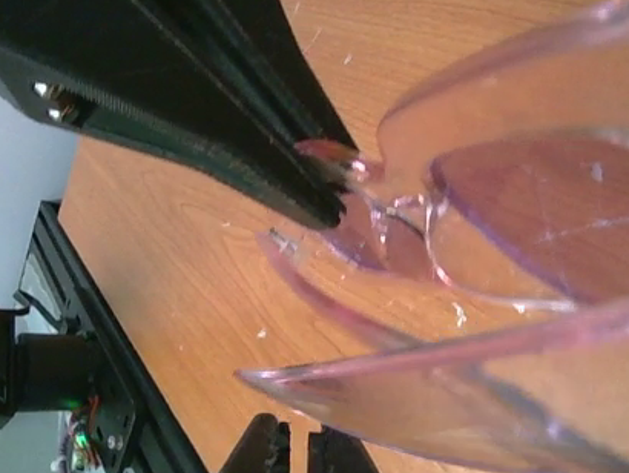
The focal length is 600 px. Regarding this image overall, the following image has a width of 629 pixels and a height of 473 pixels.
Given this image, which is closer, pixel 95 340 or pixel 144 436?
pixel 144 436

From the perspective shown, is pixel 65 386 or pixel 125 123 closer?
pixel 125 123

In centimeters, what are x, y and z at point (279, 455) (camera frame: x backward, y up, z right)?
(-7.5, -2.7, -0.4)

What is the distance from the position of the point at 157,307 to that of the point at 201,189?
0.323ft

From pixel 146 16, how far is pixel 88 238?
529 millimetres

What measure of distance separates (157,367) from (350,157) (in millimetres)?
352

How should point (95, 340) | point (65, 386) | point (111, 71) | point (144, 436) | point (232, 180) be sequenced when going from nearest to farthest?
point (111, 71), point (232, 180), point (144, 436), point (65, 386), point (95, 340)

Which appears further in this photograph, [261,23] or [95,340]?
[95,340]

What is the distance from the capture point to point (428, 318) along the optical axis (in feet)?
0.817

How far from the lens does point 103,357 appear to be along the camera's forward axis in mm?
481

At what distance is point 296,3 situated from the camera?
35.5 cm

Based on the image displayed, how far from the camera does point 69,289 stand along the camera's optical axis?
1.923 feet

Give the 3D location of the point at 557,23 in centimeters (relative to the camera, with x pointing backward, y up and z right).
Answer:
(-21.8, 7.7, 8.8)

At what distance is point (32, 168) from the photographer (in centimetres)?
71.0

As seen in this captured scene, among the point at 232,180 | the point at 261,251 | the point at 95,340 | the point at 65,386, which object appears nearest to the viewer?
the point at 232,180

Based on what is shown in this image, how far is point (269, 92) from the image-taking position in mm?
113

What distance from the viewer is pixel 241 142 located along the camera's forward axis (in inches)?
4.33

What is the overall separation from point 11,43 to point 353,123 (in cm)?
22.7

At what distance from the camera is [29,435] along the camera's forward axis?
0.628 metres

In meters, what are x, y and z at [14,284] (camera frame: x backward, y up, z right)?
(-0.756, -0.062, -0.386)

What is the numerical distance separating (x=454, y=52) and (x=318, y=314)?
13.8 cm

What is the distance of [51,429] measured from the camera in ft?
1.884
